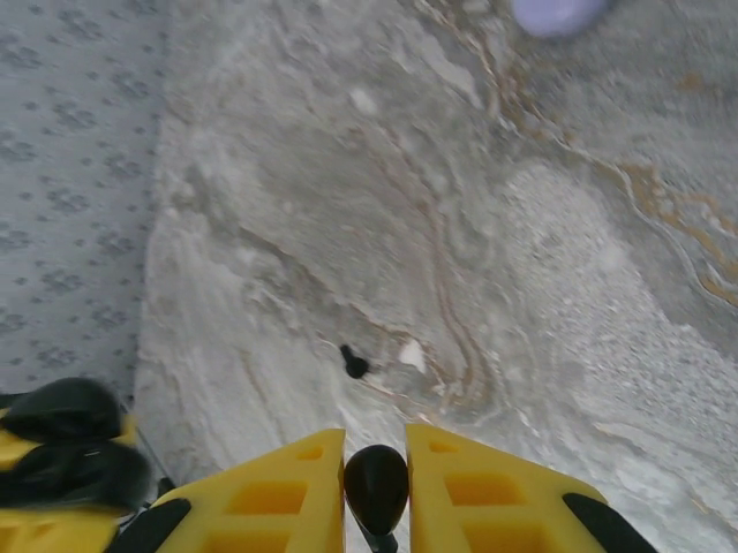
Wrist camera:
Prompt: What is the direct line distance between the black earbud at pixel (375, 489) and point (225, 194)?
Response: 17.0 inches

Prompt: From the camera, how far is the black earbud at pixel (375, 489)?
Response: 3.5 inches

Prompt: Check whether point (367, 298) lies at a greater depth than point (305, 460). (yes/no)
Response: Yes

